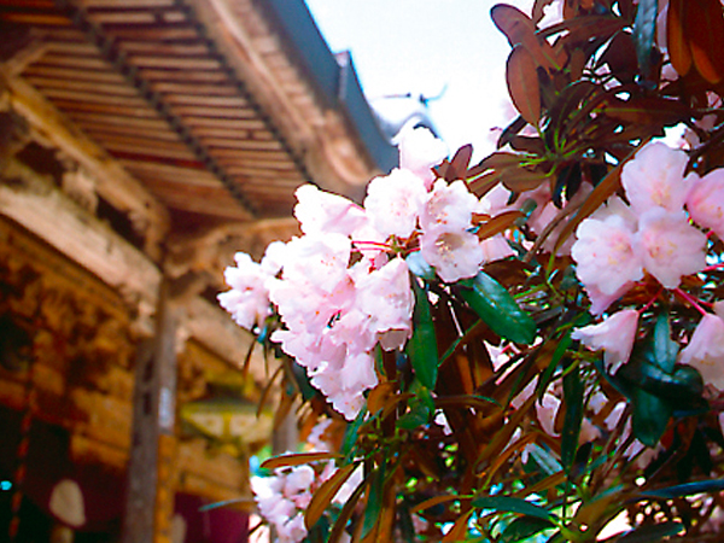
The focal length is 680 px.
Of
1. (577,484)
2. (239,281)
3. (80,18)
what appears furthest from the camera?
(80,18)

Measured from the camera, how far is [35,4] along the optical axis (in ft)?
7.63

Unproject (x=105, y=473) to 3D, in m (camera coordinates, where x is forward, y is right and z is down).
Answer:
(4.36, -1.64, 1.29)

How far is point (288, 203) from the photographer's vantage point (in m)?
3.62

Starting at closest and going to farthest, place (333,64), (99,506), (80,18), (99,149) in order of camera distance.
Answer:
(80,18), (333,64), (99,149), (99,506)

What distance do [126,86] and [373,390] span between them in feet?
7.71

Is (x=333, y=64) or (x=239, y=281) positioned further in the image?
(x=333, y=64)

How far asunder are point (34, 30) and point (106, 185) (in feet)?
3.92

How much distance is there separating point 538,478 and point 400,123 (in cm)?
333

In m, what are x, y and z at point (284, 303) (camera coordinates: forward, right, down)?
(0.68, -0.08, 0.03)

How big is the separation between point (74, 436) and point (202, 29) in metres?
2.91

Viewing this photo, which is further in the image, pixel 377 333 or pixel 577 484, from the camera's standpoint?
pixel 577 484

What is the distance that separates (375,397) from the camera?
0.68 metres

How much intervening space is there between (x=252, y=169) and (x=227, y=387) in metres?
2.85

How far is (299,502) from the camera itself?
4.28ft

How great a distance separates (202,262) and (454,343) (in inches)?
132

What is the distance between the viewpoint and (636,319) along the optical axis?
58cm

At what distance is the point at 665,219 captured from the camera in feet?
1.68

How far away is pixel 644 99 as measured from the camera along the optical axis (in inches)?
27.1

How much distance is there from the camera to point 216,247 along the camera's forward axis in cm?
397

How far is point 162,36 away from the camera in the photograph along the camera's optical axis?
2.32m

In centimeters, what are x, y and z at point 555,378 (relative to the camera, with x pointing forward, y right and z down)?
(71, 20, 11)

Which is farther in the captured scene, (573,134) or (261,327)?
(261,327)
